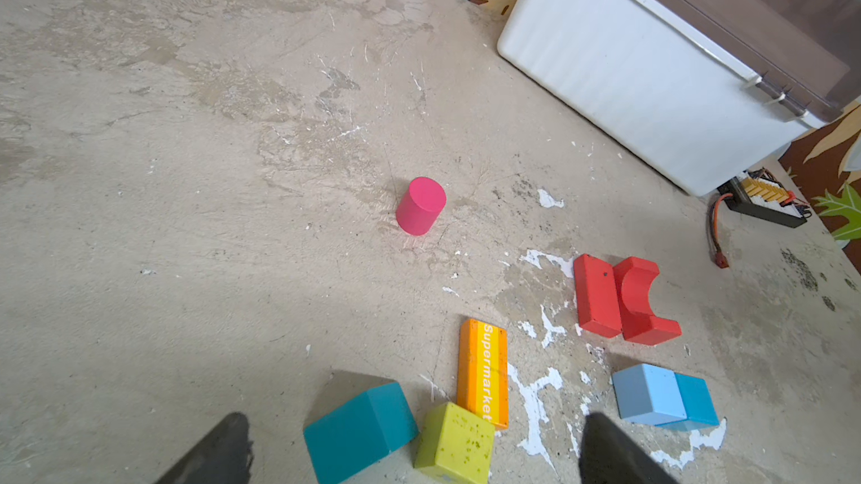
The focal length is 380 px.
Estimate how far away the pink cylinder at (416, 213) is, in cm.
27.1
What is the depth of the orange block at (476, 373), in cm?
24.8
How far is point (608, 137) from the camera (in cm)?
47.9
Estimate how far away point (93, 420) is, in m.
0.170
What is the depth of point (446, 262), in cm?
28.7
